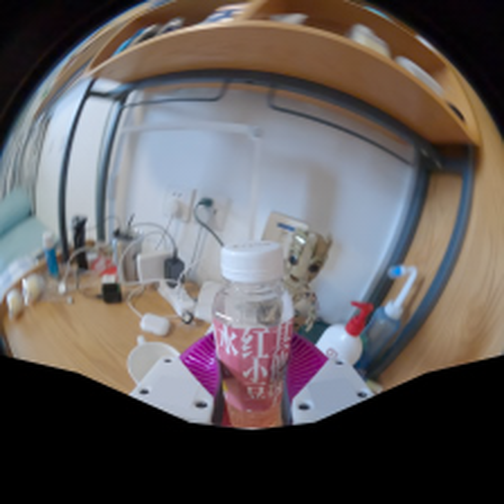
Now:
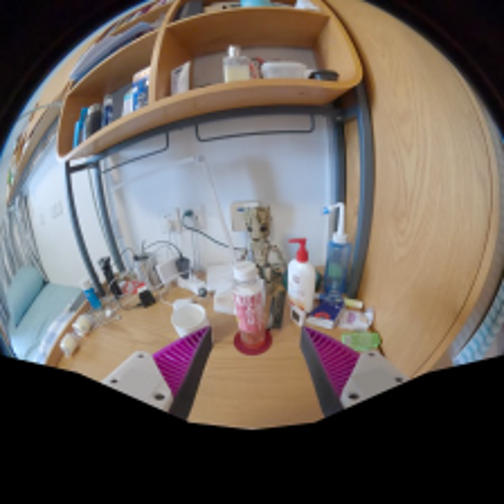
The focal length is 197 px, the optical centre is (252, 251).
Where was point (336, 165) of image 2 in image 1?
[410, 217]
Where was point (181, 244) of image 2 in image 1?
[180, 238]
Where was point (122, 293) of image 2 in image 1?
[88, 269]
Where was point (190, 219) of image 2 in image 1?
[205, 210]
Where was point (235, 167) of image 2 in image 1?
[293, 167]
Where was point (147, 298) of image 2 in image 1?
[111, 293]
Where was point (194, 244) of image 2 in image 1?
[198, 245]
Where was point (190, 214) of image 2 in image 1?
[208, 204]
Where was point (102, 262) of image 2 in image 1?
[76, 220]
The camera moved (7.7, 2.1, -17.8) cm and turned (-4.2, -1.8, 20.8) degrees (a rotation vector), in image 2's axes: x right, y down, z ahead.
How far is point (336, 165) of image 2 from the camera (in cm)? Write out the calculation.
In image 1: (410, 217)
Lens distortion: too large to triangulate
Estimated depth ~ 49.2 cm
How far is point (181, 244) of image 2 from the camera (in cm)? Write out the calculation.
In image 1: (180, 238)
Lens distortion: small
Without the rotation = (180, 238) rotated by (4.2, 1.8, -20.8) degrees = (184, 249)
Parallax in y = 249 - 244 = 5 px, too small to triangulate
Estimated depth ~ 67.1 cm
